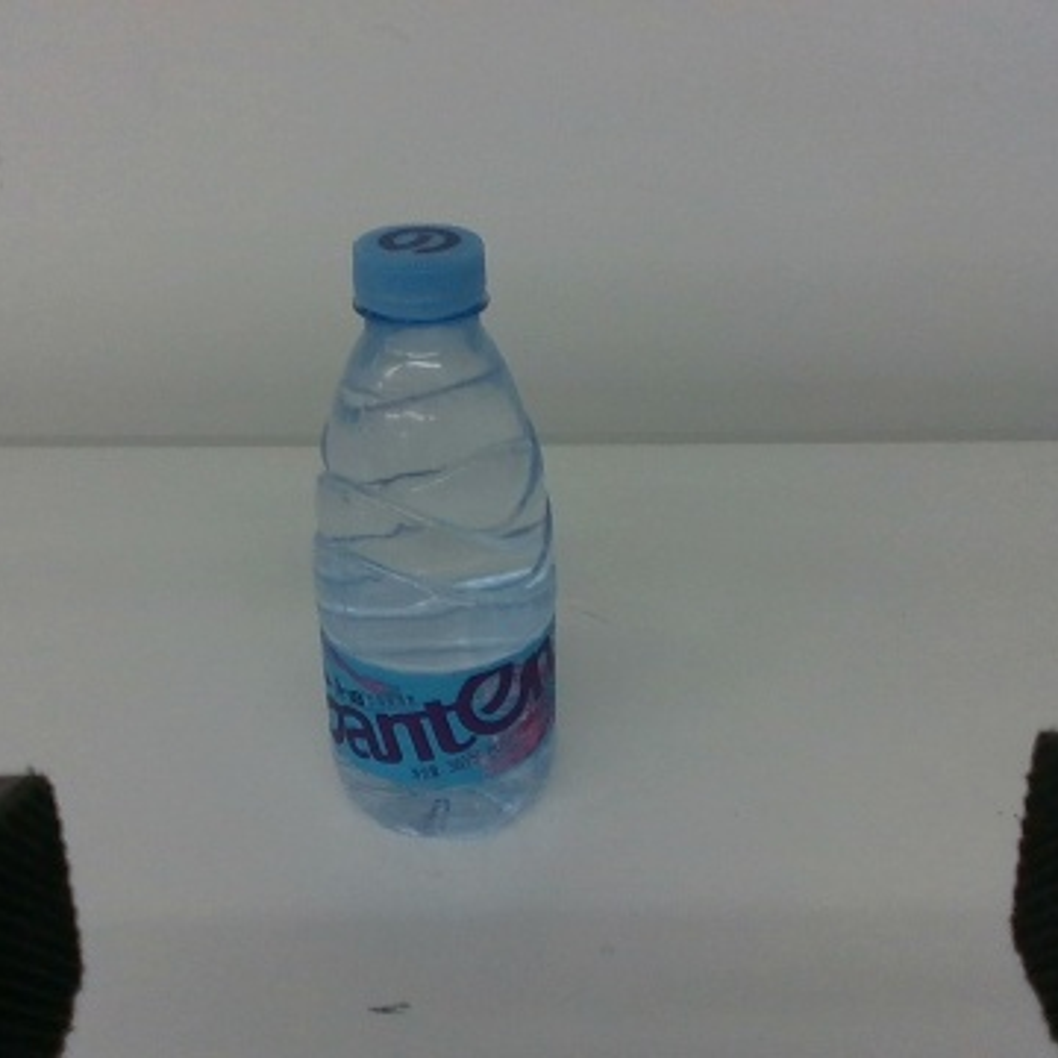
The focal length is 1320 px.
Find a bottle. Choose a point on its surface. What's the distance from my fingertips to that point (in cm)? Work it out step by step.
Where the fingertips would meet: at (561, 894), depth ≈ 11.9 cm
Bottle: at (436, 583), depth ≈ 31.8 cm
Forward = object depth − fingertip depth = 31.8 − 11.9 = 19.9 cm
Right of the fingertips ≈ -1.8 cm
Down from the fingertips ≈ -2.1 cm
Straight-line distance = √(forward² + right² + down²) = √(19.9² + (-1.8)² + (-2.1)²) = 20.1 cm
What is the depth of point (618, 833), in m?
0.372
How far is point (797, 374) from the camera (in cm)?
61.2
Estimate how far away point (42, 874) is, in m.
0.118
